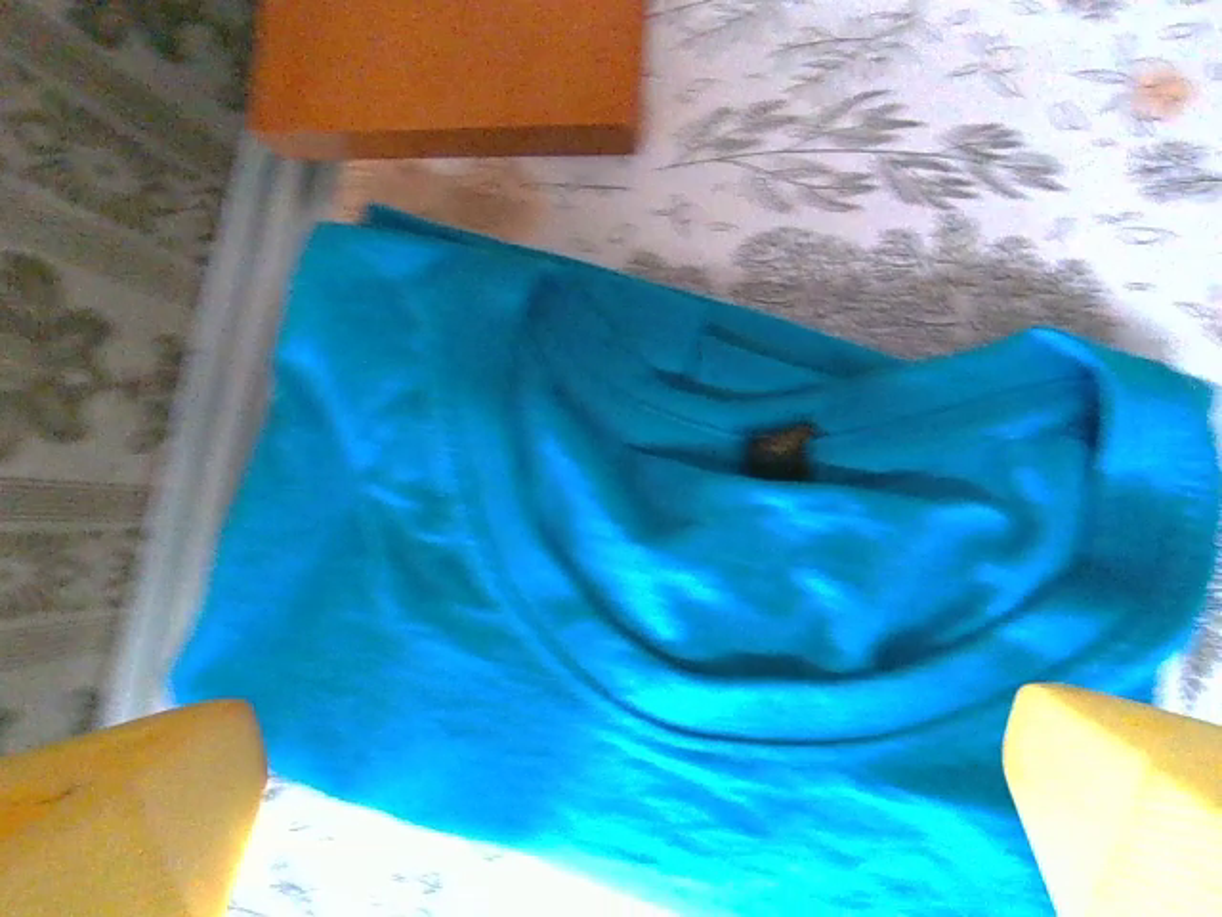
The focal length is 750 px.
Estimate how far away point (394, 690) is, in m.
0.19
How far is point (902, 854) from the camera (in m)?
0.16
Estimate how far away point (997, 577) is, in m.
0.17
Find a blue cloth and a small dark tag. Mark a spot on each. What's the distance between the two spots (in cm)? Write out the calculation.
Blue cloth: at (516, 612), depth ≈ 18.0 cm
Small dark tag: at (774, 453), depth ≈ 17.8 cm
Gap across the image ≈ 7.3 cm
Depth gap = 18.0 - 17.8 = 0.2 cm
Straight-line distance = √(gap across the image² + depth gap²) = √(7.3² + 0.2²) = 7.3 cm
